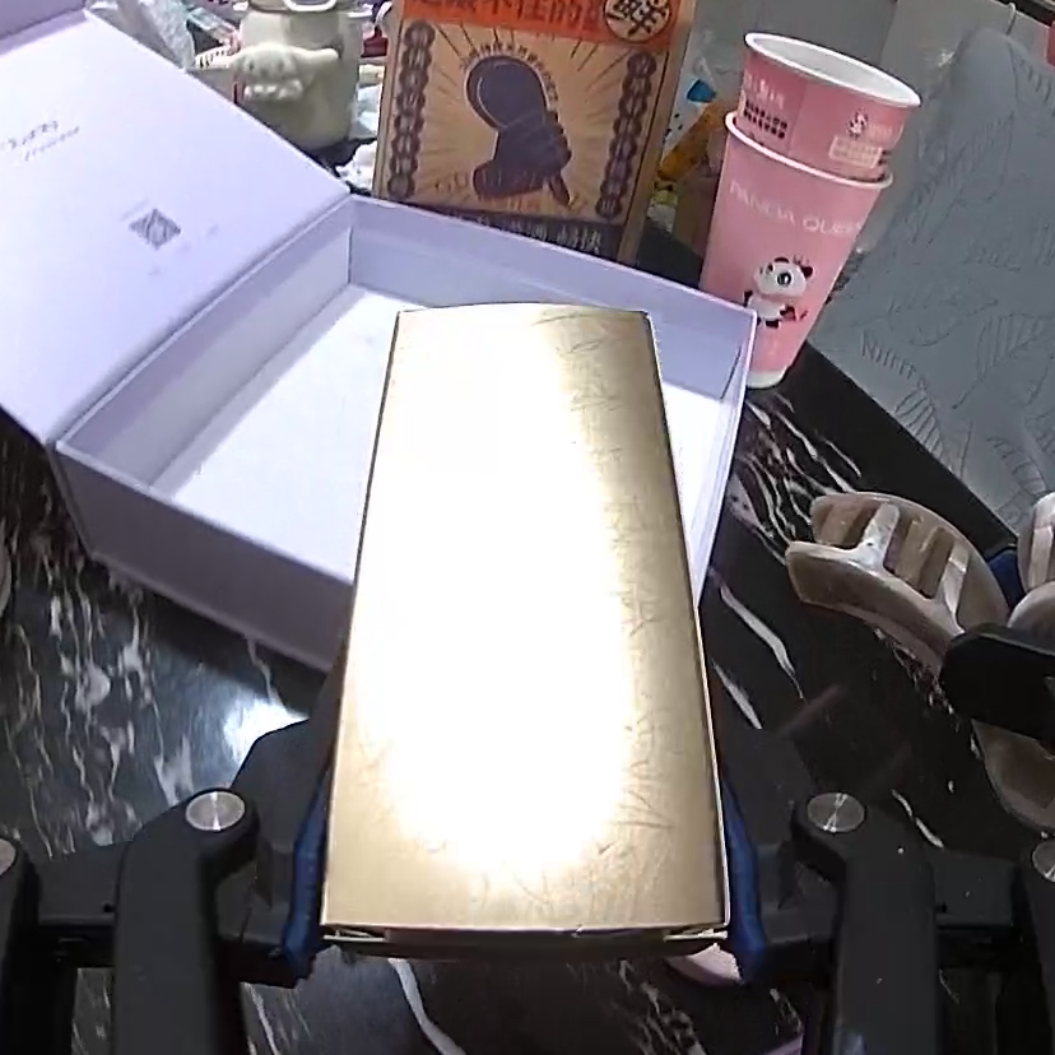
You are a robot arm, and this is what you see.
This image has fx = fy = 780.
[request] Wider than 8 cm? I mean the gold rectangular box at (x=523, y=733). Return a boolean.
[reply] False
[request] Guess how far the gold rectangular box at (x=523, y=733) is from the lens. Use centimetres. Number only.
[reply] 8.5
